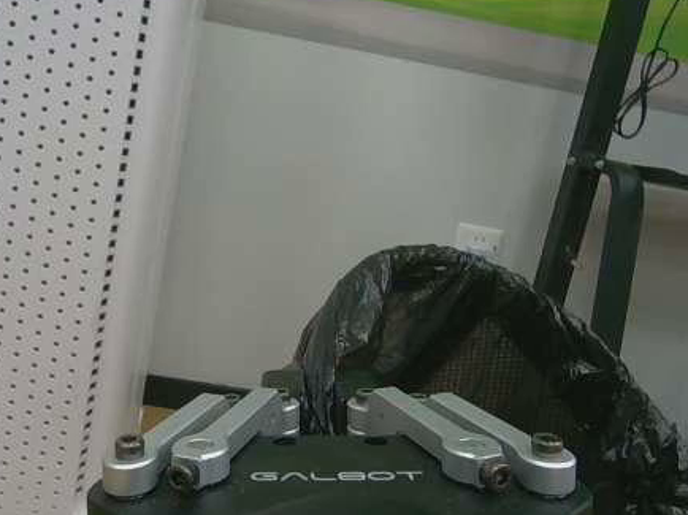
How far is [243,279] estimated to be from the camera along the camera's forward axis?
108.6 cm

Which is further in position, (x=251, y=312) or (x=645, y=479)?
(x=251, y=312)

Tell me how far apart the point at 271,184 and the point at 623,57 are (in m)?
0.570

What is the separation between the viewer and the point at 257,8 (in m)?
0.985

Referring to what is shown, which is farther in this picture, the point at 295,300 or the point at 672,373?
the point at 672,373

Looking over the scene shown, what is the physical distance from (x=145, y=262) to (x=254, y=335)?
552 mm

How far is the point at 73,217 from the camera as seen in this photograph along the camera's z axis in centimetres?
51.9

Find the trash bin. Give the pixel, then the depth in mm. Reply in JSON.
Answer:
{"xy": [489, 343], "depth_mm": 324}

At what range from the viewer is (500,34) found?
3.457 ft

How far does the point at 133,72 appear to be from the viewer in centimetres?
51.1

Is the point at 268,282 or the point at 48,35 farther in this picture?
the point at 268,282

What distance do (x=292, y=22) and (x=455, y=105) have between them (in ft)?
1.003

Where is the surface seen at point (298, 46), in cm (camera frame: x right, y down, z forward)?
(-7.4, -34.4, 100.9)

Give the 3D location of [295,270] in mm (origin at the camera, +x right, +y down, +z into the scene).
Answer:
(-86, 22, 1096)

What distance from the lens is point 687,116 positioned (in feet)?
3.722

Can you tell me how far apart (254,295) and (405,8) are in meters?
0.544

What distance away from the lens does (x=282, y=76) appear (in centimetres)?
101.6

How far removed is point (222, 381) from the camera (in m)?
1.121
